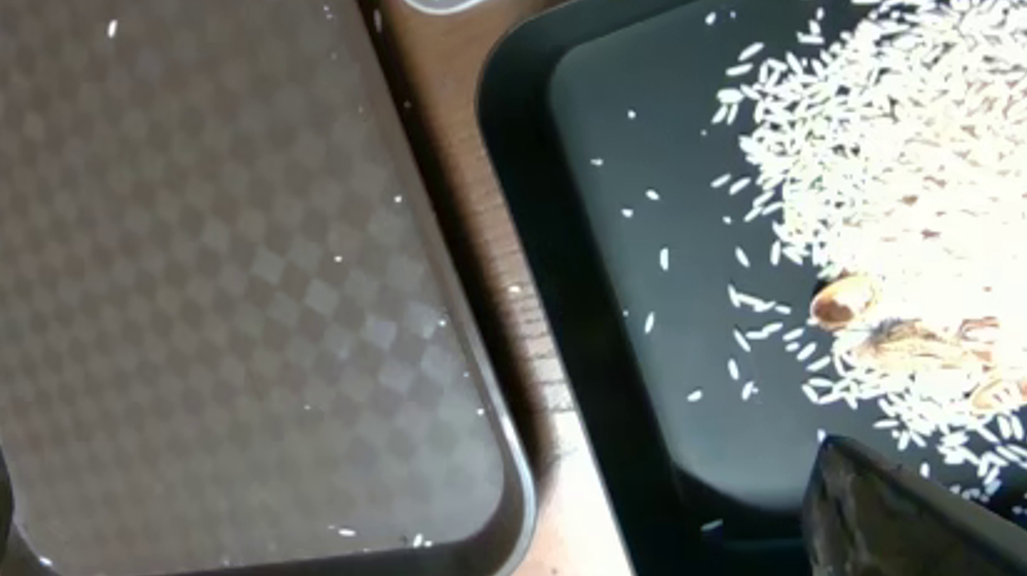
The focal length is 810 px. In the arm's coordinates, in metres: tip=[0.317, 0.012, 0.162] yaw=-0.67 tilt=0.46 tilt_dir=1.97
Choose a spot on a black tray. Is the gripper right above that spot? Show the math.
Black tray: pixel (606, 73)
Where the gripper would land: (621, 219)
Offset right in the picture ≈ -0.006 m
Offset up in the picture ≈ 0.043 m
Picture right, in the arm's axes = (cos(yaw), sin(yaw)) = (cos(-0.67), sin(-0.67)) = (0.784, -0.621)
Picture up, in the arm's axes = (-sin(yaw), cos(yaw)) = (0.621, 0.784)
Move = offset right × picture right + offset up × picture up = -0.006 × (0.784, -0.621) + 0.043 × (0.621, 0.784) = (0.022, 0.037) m
New position = tip + move = (0.317, 0.012) + (0.022, 0.037) = (0.339, 0.049) m
Distance to move = √(0.022² + 0.037²) = 0.043 m
Lined up (within 0.02 m)? 0.043 ≥ 0.02, so no
